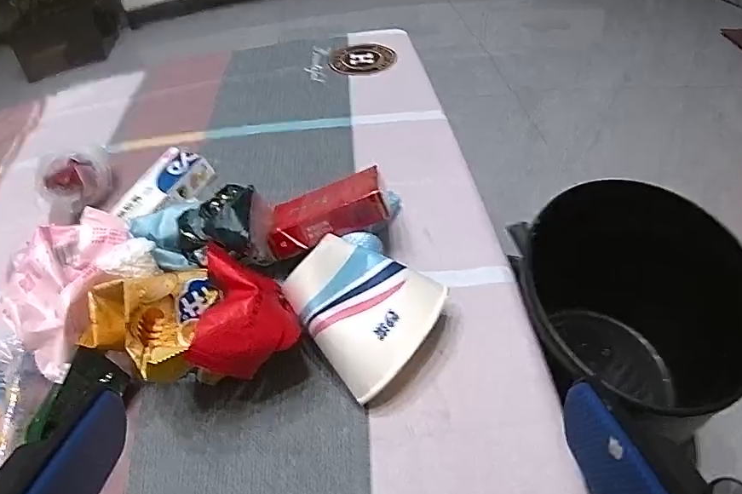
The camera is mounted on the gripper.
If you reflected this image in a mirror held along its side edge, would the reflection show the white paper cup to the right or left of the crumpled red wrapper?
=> left
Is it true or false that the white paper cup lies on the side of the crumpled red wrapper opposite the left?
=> true
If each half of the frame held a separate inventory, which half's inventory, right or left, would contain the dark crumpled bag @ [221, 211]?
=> left
